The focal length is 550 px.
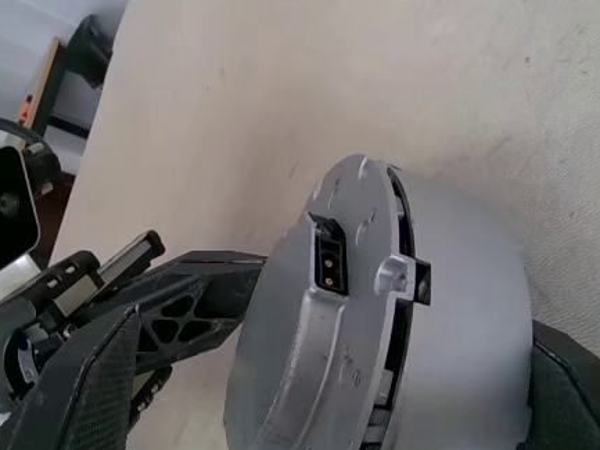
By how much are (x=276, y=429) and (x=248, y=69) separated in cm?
22.3

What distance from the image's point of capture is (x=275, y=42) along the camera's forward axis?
10.53 inches

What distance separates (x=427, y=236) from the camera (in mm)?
92

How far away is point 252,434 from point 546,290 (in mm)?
68

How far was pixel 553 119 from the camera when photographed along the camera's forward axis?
0.427 ft

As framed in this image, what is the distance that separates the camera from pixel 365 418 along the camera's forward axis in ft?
0.252

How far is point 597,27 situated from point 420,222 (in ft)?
0.237

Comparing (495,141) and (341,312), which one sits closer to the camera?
(341,312)

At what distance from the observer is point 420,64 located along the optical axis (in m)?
0.175

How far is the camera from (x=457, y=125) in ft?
0.506

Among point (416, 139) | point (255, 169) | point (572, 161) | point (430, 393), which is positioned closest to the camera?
point (430, 393)

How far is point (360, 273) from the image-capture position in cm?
9.6

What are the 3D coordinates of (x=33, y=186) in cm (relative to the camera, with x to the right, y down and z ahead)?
(-9.3, -1.4, 18.3)

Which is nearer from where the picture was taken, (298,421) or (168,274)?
(298,421)

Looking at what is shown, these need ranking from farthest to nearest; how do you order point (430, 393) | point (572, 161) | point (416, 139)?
1. point (416, 139)
2. point (572, 161)
3. point (430, 393)

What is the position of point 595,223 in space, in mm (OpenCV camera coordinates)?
(59, 0, 115)

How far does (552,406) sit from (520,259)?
2.6 centimetres

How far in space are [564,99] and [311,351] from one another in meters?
0.084

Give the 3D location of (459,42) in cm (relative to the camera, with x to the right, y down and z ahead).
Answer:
(4.6, -5.3, 16.3)

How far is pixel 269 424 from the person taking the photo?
0.310 feet

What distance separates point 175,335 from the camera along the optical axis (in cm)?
14.4

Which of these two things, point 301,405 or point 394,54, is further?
point 394,54

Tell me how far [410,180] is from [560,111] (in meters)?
0.050
